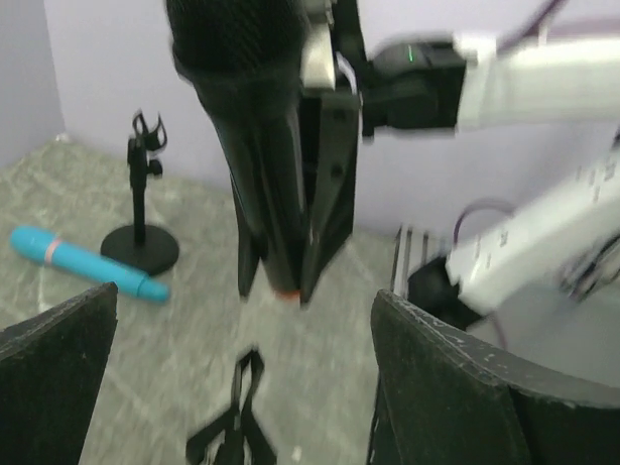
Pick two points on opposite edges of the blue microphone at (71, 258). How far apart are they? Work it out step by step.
Actual size: about 24.1 cm
Edge pixels: (11, 234), (169, 297)
Size in pixels = sqrt((169 - 11)^2 + (297 - 234)^2) = 170 px
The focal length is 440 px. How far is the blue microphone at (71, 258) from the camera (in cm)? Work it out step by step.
Depth = focal length * actual size / size in pixels = 440 * 24.1 / 170 = 62.4 cm
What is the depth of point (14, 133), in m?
0.784
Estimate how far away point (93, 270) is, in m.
0.589
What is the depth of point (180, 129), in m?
0.818
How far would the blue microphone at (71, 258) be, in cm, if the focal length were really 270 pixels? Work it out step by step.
Depth = focal length * actual size / size in pixels = 270 * 24.1 / 170 = 38.3 cm
